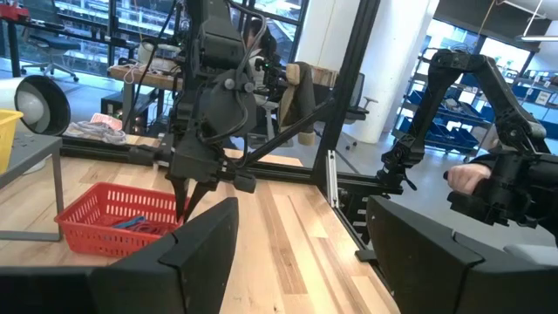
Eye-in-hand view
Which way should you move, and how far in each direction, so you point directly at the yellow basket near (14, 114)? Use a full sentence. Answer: Move 249 mm left and 8 mm up to align with the yellow basket near (14, 114).
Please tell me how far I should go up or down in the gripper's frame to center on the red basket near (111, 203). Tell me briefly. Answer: It's 166 mm down.
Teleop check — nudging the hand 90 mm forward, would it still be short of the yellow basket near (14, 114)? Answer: Yes.
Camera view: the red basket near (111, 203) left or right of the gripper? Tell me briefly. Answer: Pretty sure it's left.
